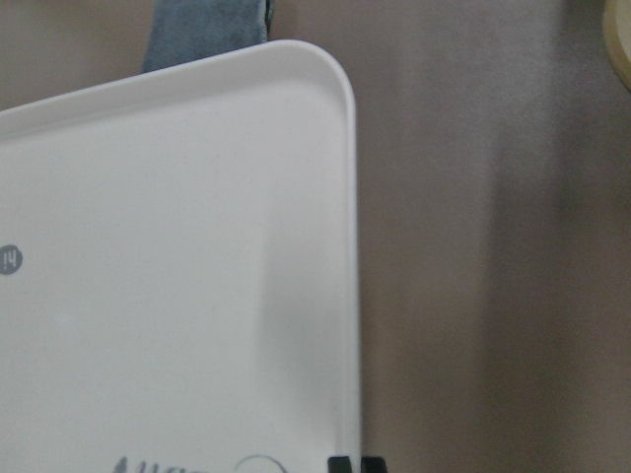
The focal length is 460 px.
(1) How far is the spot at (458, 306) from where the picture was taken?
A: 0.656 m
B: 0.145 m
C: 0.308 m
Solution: C
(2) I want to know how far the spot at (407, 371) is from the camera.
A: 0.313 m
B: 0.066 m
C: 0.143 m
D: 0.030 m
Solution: A
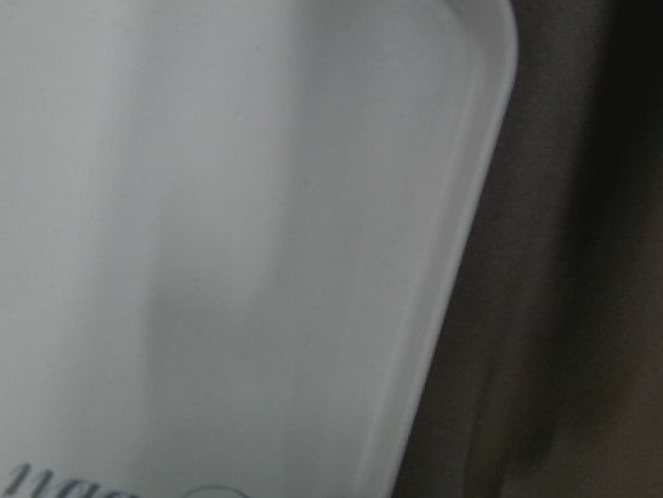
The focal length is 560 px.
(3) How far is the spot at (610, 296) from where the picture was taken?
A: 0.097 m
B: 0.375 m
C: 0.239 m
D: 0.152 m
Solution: D
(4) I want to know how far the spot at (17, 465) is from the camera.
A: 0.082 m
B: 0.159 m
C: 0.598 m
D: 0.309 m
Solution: B
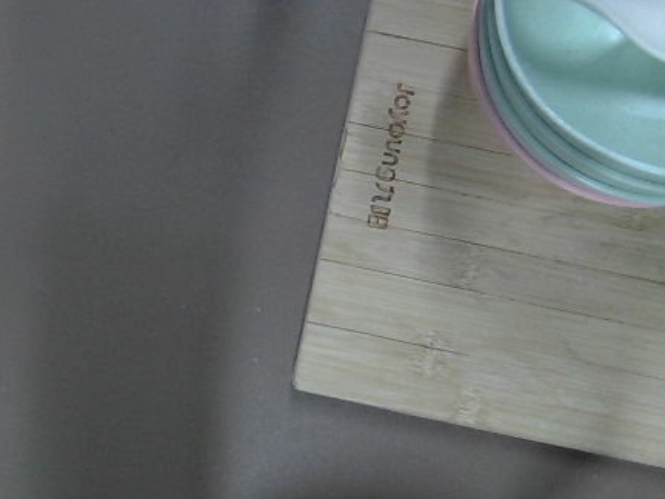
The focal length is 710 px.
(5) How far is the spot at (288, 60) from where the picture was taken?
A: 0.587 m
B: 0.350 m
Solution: B
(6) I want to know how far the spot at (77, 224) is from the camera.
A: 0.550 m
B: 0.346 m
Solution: B
